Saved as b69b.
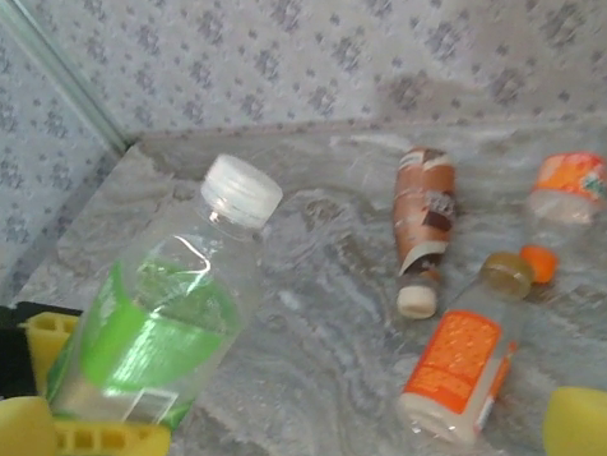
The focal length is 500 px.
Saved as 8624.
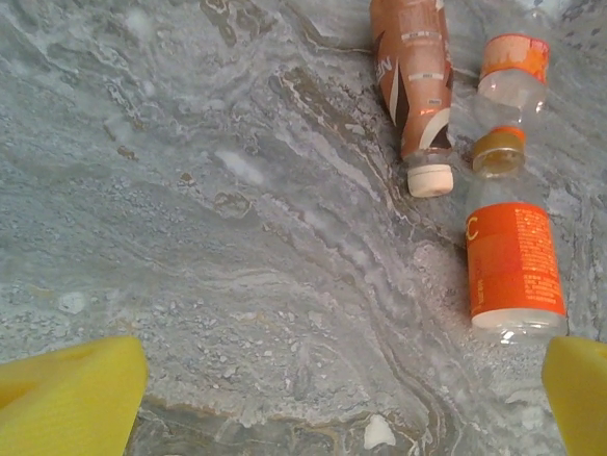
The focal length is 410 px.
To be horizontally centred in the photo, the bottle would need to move left.
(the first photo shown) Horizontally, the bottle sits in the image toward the left.
